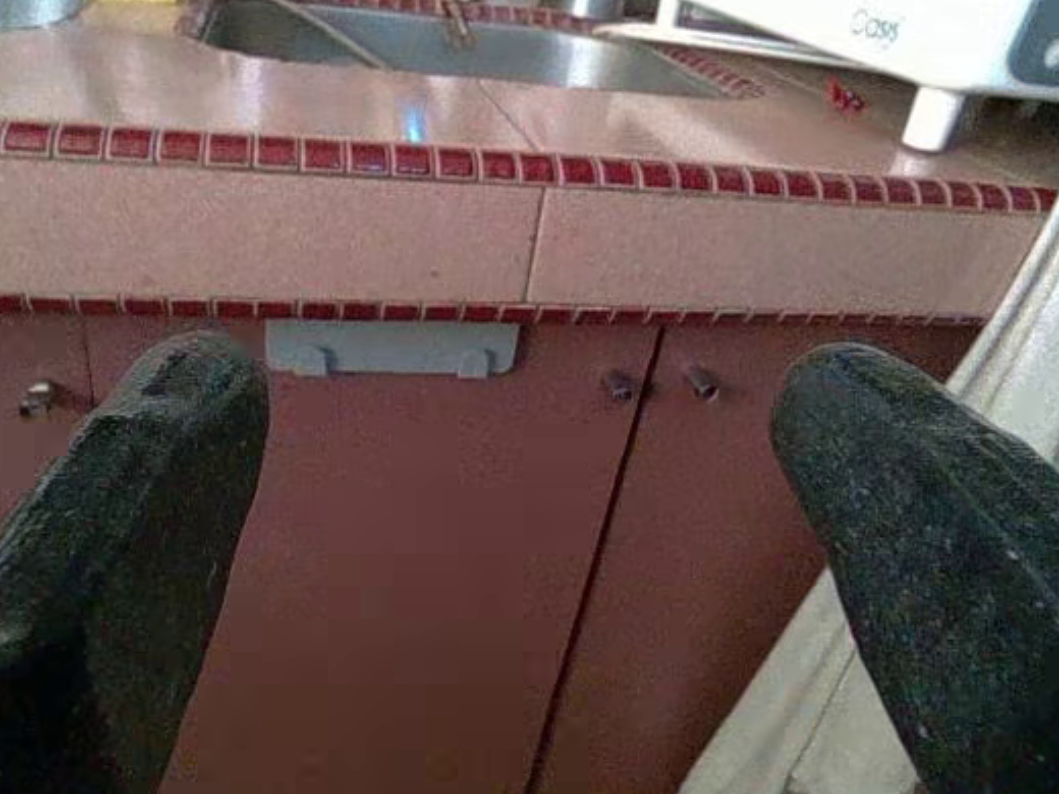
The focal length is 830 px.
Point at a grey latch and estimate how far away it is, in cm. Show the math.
Pixel: (473, 351)
Opposite edges: (265, 347), (513, 350)
Apparent span = sqrt((513 - 265)^2 + (350 - 347)^2) = 248 px
Physical span: about 13.8 cm
Depth = focal length * physical span / apparent span = 830 * 13.8 / 248 = 46.2 cm
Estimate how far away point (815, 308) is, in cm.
42.7
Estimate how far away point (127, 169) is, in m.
0.327
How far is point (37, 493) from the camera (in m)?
0.066
